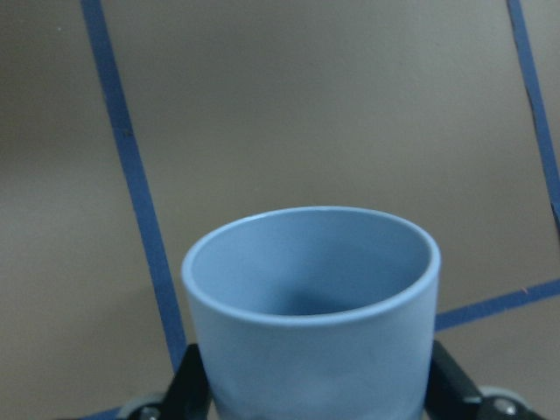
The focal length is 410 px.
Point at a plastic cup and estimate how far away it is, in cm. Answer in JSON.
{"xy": [311, 299], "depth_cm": 16.6}
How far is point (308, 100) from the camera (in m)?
0.229
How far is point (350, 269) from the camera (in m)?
0.160
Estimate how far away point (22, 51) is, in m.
0.206
